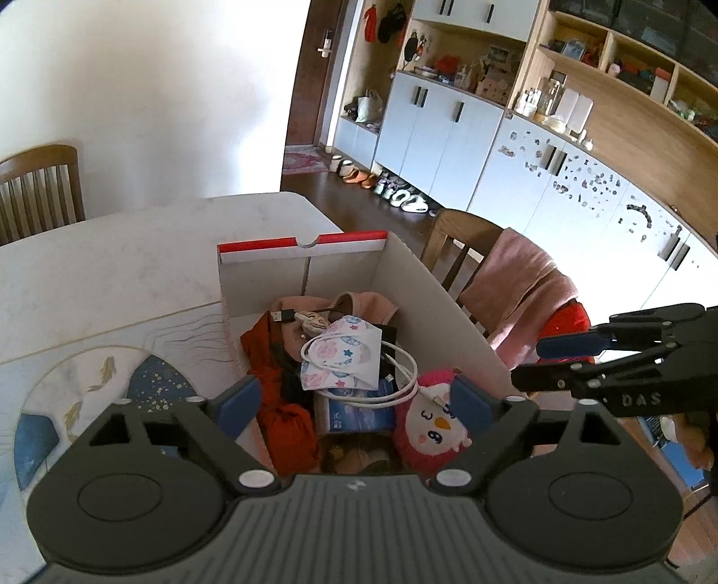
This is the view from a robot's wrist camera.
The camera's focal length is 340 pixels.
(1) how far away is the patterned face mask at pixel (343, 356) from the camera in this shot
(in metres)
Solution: Roughly 0.302 m.
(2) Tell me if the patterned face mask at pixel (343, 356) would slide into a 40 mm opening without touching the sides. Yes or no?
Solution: No
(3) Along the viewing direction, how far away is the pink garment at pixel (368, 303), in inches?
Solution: It's about 15.5 in away.
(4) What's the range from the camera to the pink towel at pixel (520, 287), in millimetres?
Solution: I'd estimate 644 mm.
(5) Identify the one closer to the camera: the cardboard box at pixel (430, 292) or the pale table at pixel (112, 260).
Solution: The cardboard box, I think.
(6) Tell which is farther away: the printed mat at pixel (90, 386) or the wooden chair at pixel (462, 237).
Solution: It's the wooden chair.
